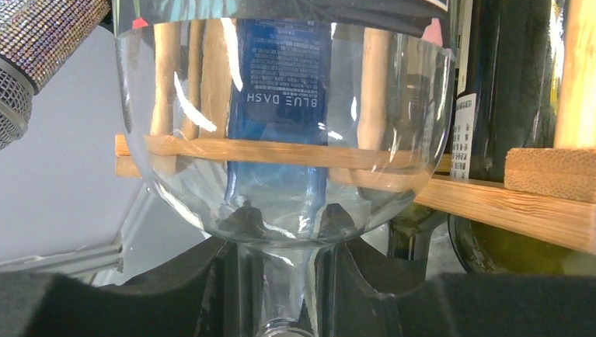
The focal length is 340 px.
Query: how far past the spot at (356, 102) is the spot at (81, 92), depth-wise
Result: 31.8 cm
Query: How far apart, point to point, are the spot at (21, 258) and the spot at (335, 207)?
Result: 60.1 cm
Query: Which of the two, the spot at (130, 89) or the spot at (499, 94), is further from the camera?
Result: the spot at (499, 94)
Query: Estimate the camera's range to the spot at (68, 118).
Result: 39.9 cm
Query: Could you figure out which of the spot at (21, 258) and the spot at (335, 207) is farther away?
Result: the spot at (21, 258)
Query: Measure how far the spot at (81, 92) and the spot at (356, 102) are from each other.
Result: 41.7 cm
